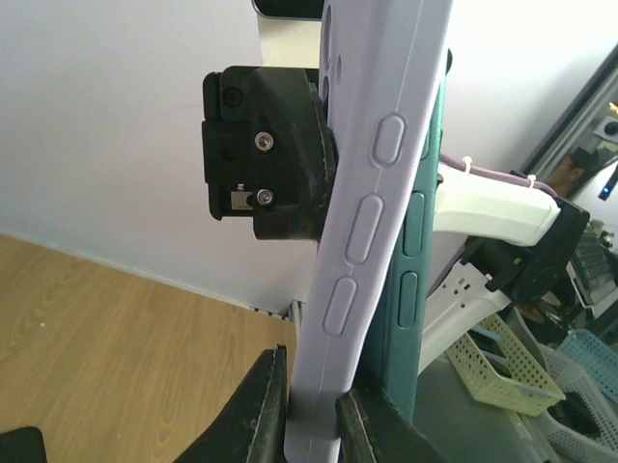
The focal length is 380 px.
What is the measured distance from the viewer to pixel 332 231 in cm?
7.4

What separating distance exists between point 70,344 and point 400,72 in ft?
1.91

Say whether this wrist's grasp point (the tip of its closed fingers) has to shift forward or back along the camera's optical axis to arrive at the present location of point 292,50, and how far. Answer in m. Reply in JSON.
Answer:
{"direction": "forward", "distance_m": 0.057}

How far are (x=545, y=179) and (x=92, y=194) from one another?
818 millimetres

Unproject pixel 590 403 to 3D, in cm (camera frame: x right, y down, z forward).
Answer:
(79.6, 47.4, 105.5)

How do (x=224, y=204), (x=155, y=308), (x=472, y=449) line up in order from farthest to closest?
(x=472, y=449) → (x=155, y=308) → (x=224, y=204)

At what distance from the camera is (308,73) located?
0.13m

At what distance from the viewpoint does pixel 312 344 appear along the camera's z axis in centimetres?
8.0

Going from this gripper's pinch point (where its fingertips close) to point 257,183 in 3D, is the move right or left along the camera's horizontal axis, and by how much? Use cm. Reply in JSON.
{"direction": "left", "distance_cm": 2.0}

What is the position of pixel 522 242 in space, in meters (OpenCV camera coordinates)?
(0.217, 0.007, 0.380)

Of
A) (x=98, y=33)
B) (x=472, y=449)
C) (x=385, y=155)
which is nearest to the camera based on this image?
(x=385, y=155)

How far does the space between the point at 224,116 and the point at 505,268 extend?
37.1cm

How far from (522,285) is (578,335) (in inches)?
44.73

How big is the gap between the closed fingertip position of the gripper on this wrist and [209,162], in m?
0.10

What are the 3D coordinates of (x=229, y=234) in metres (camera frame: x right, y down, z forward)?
(-0.149, -0.001, 0.723)

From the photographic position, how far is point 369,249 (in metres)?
0.07

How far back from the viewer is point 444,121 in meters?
0.65

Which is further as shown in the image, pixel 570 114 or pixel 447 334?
pixel 570 114

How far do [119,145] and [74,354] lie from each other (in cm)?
33.0

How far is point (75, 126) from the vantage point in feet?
1.96

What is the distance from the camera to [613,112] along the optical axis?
654 mm

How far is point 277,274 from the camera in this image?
78.0 centimetres

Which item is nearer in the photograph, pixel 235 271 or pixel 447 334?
pixel 447 334

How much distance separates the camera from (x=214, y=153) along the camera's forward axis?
6.37 inches

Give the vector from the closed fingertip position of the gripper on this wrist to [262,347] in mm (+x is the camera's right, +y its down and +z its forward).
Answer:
(-80, 163, 570)

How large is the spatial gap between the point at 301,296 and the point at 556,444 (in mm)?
667

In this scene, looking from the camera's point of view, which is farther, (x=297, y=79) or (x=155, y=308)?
(x=155, y=308)
